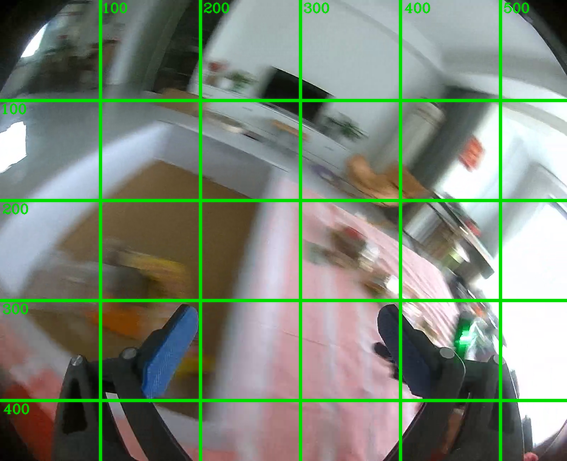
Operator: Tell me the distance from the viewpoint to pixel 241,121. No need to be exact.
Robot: About 246 cm
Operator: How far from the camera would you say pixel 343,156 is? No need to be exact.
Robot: About 266 cm
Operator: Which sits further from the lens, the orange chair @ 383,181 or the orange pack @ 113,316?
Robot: The orange chair
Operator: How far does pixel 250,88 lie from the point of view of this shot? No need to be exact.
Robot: About 230 cm
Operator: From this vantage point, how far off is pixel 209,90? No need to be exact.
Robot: About 222 cm
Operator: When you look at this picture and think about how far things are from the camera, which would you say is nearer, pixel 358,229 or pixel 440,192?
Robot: Pixel 358,229
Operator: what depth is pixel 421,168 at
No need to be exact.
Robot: About 226 cm
